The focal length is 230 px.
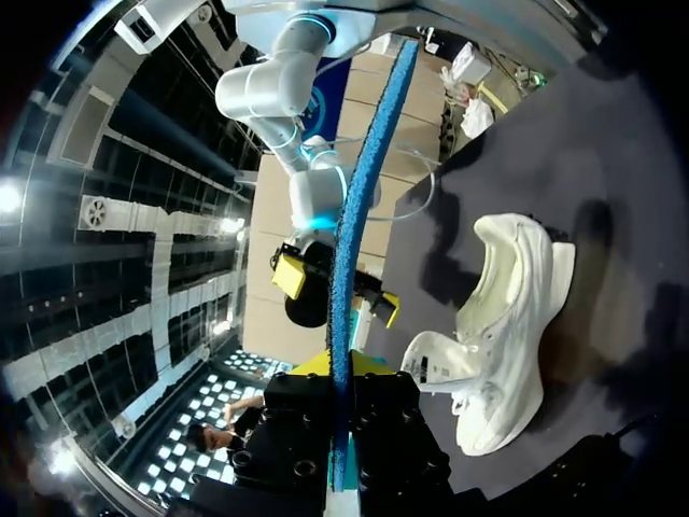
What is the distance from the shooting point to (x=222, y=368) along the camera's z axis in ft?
20.456

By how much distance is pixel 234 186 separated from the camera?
19.935ft

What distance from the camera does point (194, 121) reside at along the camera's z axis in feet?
11.744

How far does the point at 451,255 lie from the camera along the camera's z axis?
1.502 ft

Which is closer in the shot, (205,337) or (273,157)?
(273,157)

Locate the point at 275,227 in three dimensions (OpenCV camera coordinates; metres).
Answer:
(-0.676, -0.364, 2.196)

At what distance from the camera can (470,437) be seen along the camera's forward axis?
17.5cm

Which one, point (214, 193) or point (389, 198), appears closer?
point (389, 198)

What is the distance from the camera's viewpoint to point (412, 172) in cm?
213.4

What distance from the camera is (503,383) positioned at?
6.10 inches

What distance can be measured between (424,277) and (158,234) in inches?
212.68

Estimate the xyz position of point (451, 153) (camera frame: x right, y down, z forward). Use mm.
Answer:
(1156, -1171, 2007)

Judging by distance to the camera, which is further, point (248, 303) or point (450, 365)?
point (248, 303)

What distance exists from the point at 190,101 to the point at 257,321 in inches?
191.31

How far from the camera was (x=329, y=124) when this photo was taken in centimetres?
165.1

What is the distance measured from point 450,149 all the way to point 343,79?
1344 millimetres

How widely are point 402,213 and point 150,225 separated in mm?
5041

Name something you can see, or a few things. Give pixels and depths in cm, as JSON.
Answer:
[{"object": "insole", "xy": [361, 194], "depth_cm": 7.0}]
